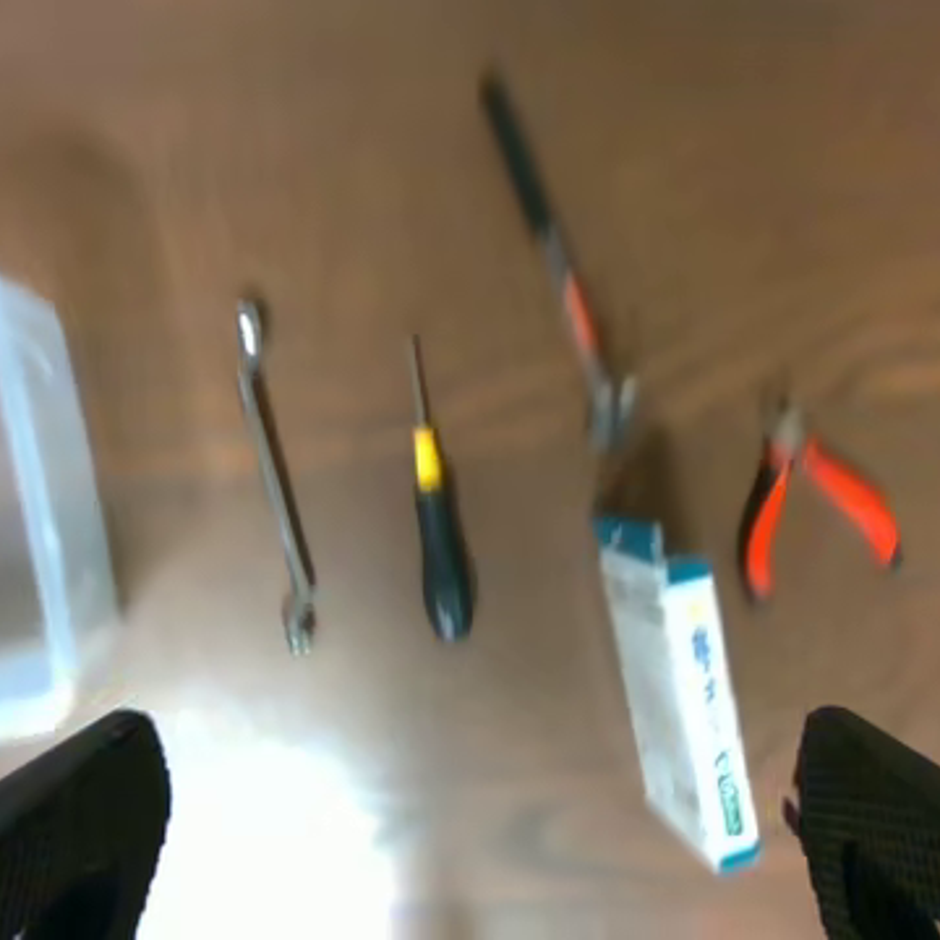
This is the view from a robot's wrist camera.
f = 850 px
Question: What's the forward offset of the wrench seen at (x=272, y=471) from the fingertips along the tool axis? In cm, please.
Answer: Approximately 29.2 centimetres

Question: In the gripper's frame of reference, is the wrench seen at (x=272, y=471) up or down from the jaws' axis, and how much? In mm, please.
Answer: 98 millimetres down

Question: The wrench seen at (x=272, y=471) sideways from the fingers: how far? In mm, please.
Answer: 93 millimetres to the left

